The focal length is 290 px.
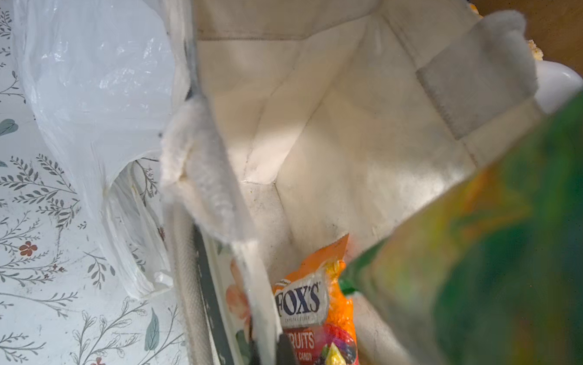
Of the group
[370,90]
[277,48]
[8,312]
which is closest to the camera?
[277,48]

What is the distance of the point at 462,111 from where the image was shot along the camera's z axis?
13.9cm

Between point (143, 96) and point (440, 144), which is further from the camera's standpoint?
point (143, 96)

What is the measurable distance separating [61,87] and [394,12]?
248 mm

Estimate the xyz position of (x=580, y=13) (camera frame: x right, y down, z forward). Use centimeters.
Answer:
(36.7, -20.2, 40.4)

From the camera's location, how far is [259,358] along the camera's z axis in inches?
3.04

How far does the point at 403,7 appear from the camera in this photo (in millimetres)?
143

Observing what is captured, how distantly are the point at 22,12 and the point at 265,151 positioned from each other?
23.5 cm

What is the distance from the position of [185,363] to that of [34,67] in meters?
0.28

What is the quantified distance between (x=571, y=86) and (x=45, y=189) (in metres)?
0.63

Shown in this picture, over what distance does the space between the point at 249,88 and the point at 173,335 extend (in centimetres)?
24.3

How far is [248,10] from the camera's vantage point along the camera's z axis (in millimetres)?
111

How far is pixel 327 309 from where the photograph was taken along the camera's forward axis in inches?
8.17

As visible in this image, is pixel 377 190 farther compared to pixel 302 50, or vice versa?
pixel 377 190

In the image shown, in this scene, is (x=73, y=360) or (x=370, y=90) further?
(x=73, y=360)

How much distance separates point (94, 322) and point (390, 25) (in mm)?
330

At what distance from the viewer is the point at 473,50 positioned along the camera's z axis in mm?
131

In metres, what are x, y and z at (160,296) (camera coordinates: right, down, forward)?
(-0.134, 0.108, 0.286)

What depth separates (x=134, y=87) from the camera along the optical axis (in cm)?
23.0

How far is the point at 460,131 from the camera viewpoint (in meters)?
0.14

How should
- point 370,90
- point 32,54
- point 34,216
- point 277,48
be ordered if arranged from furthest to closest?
1. point 34,216
2. point 32,54
3. point 370,90
4. point 277,48

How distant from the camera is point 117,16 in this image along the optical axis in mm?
226

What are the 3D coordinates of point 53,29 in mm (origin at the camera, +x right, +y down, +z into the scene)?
(-194, -116, 223)
